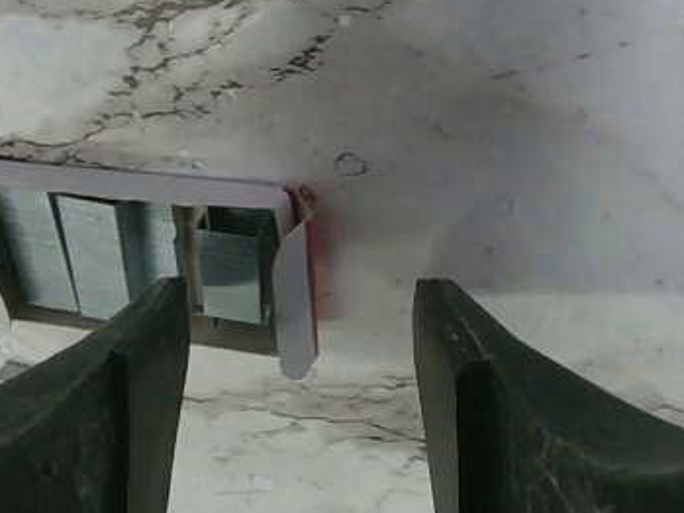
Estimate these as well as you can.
What's the z-distance of the tray at (118, 181) from the camera? A rough figure will do. Tell me briefly.
Estimated at 15 cm.
What's the z-distance of the spot at (116, 261) from the camera? A rough figure will do. Tell me briefly.
Estimated at 15 cm.
What's the z-distance of the spot at (34, 433) from the camera? A rough figure will do. Tell me briefly.
Estimated at 8 cm.
What's the z-distance of the spot at (18, 114) from the camera? A rough figure will do. Tell me briefly.
Estimated at 14 cm.
